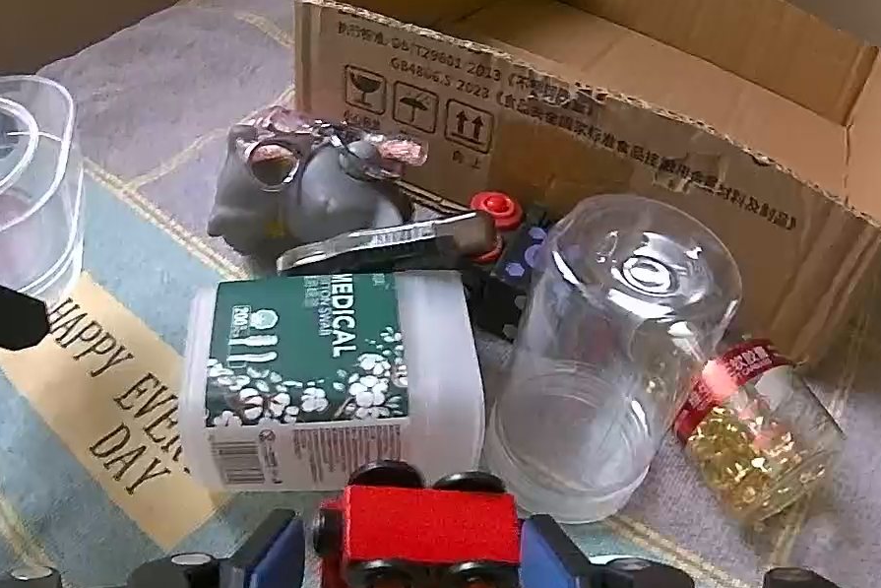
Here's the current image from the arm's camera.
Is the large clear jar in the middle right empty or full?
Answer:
The large clear jar looks empty.
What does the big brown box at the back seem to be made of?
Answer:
Corrugated cardboard
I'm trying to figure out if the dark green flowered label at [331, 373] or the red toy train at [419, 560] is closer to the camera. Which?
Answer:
That would be the red toy train.
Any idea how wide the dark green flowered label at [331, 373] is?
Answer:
I'd estimate 5.4 cm.
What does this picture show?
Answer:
A gripper holds a red toy with black wheels in front of assorted containers and small items on a patterned cloth, with a large box behind them.
